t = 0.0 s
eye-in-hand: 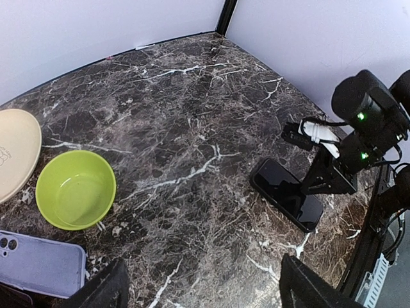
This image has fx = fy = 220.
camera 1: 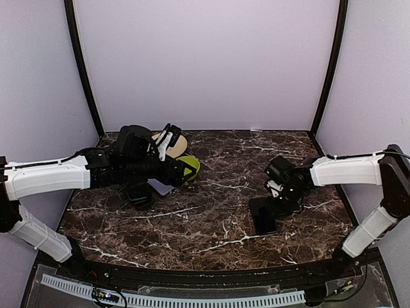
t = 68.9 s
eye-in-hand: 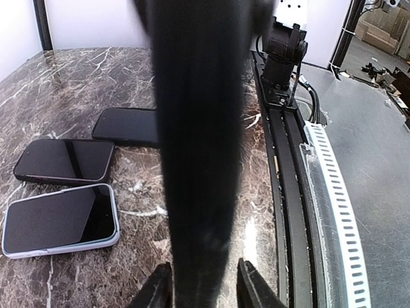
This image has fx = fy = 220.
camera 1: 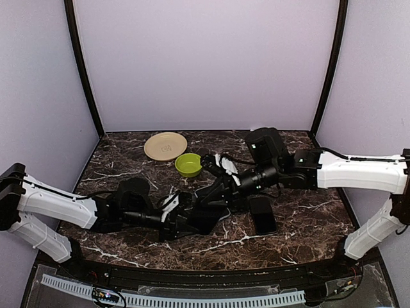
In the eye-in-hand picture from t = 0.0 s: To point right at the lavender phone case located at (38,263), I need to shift 22.0 cm left and 13.4 cm down.
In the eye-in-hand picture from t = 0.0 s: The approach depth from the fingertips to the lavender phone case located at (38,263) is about 7.4 cm.
